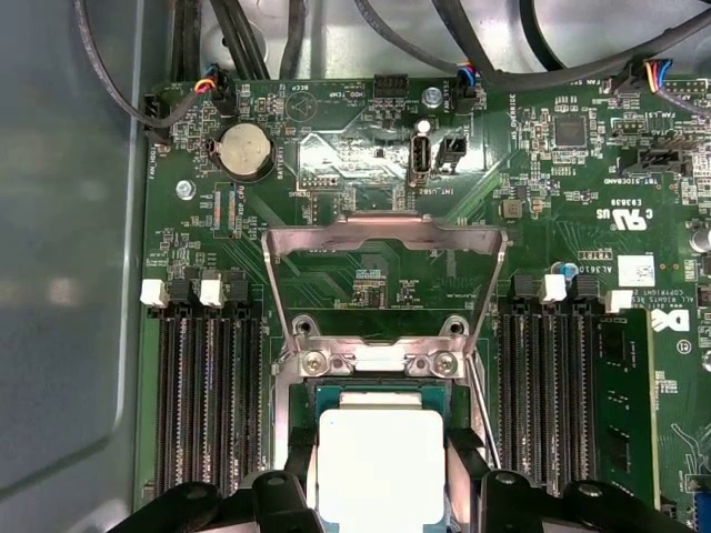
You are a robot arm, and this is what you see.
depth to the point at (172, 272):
0.166 m.
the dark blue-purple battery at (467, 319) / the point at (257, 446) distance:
No dark blue-purple battery in this image.
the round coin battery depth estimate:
0.163 m.
